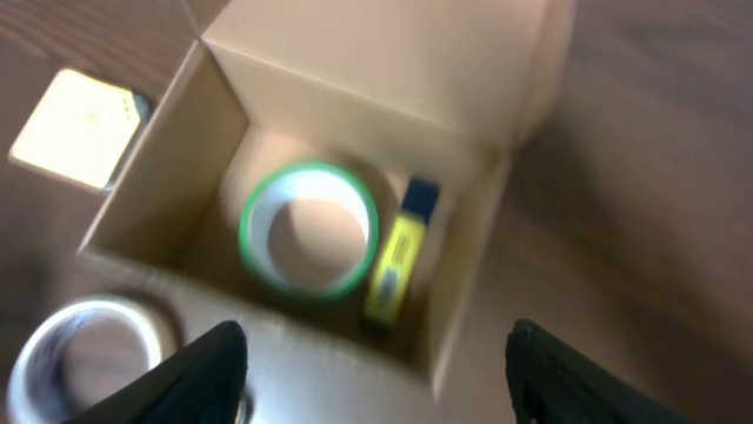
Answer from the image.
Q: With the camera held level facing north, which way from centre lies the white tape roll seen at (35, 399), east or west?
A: West
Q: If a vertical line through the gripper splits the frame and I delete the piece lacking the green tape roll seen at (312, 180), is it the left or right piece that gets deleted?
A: Right
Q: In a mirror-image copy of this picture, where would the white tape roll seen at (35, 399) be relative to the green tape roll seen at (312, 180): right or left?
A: Right
